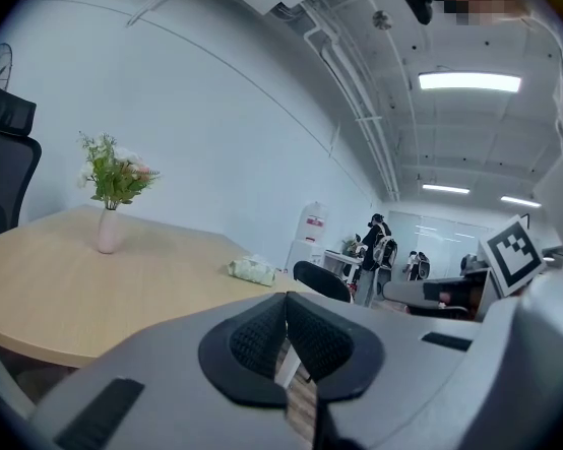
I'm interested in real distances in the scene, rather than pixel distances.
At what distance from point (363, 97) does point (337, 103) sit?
2.299ft

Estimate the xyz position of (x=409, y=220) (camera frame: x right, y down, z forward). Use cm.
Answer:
(383.4, -10.4, 378.4)

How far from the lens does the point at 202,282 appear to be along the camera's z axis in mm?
389

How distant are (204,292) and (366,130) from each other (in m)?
2.69

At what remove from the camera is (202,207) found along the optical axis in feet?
3.45

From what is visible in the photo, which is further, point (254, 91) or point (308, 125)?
point (308, 125)

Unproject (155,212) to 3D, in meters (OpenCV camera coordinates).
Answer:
(-0.817, -0.075, 0.840)

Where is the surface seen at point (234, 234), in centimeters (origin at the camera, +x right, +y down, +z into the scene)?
(-40.0, 7.8, 126.5)

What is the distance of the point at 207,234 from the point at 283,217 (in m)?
0.80

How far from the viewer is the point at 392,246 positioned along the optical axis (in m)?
1.67

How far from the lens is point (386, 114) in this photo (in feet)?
7.02

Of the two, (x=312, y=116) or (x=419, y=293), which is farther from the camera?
(x=312, y=116)

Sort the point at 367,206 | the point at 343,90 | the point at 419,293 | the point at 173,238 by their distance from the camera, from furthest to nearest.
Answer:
the point at 367,206 → the point at 343,90 → the point at 173,238 → the point at 419,293

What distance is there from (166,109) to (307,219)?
1618 millimetres

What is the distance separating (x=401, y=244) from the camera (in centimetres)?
380.7

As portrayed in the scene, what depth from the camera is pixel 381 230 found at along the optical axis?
5.882 feet

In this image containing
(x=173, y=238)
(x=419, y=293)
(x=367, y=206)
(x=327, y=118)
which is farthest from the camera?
(x=367, y=206)

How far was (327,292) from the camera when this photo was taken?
851 mm

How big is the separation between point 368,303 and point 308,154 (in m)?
2.04

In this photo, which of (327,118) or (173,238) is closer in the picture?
(173,238)

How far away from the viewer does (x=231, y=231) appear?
124.1cm

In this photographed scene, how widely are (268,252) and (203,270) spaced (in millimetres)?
1110

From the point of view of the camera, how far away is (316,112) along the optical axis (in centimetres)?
165.8
